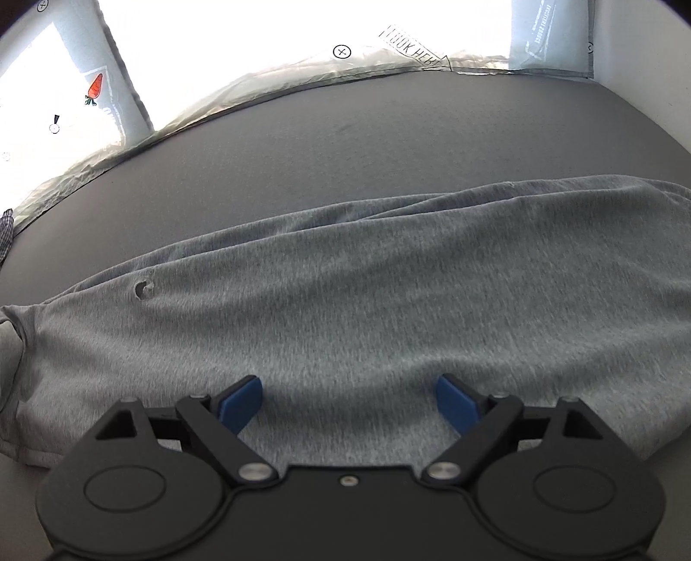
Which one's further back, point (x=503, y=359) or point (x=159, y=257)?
My answer is point (x=159, y=257).
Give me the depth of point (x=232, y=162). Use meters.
Around 0.334 meters.
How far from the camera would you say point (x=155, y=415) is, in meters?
Approximately 0.080 meters.
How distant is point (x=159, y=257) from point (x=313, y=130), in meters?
The distance is about 0.233 meters.
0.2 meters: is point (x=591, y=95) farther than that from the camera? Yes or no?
yes
